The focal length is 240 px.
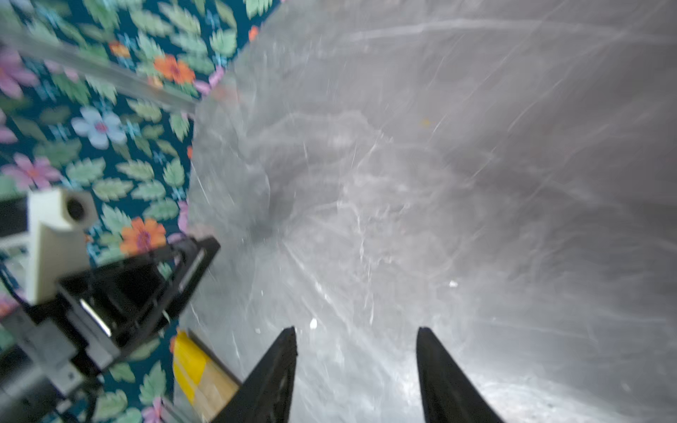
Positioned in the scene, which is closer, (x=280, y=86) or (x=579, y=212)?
(x=579, y=212)

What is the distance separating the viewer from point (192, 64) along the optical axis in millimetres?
601

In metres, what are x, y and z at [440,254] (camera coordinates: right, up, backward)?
(0.074, -0.040, -0.203)

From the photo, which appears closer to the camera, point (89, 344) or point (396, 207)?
point (89, 344)

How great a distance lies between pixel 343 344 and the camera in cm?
25.5

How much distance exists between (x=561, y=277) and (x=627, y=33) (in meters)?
0.151

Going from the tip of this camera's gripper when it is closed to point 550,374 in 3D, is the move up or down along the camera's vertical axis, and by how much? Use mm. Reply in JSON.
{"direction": "down", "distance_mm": 52}

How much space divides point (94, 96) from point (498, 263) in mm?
905

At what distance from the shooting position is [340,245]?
0.275m

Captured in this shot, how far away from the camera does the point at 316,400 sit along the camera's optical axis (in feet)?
0.886

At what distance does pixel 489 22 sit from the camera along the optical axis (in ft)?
0.663

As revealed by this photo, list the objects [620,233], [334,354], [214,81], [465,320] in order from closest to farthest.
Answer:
1. [620,233]
2. [465,320]
3. [334,354]
4. [214,81]

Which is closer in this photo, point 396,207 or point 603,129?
point 603,129

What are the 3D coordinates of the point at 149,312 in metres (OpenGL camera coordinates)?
(-0.146, -0.072, -0.168)

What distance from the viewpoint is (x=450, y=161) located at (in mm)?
208

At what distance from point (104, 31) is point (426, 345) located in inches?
31.97

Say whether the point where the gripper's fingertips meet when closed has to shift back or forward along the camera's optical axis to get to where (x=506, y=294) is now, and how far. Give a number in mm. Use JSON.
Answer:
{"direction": "forward", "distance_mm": 77}

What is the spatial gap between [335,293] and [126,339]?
174 millimetres

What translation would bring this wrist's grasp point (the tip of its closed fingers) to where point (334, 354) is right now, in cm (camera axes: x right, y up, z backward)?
(-2.1, -10.5, -16.7)

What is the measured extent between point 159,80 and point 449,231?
827mm

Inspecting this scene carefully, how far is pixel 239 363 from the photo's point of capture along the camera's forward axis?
77 mm

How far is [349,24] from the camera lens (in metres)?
0.314

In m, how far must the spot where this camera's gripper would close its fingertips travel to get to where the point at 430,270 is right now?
0.131

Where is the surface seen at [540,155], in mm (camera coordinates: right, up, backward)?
(132, 32, -168)

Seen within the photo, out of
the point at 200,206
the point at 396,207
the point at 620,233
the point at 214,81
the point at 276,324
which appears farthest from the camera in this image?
the point at 214,81

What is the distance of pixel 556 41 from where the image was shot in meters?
0.171

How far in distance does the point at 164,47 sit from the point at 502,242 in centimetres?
76.8
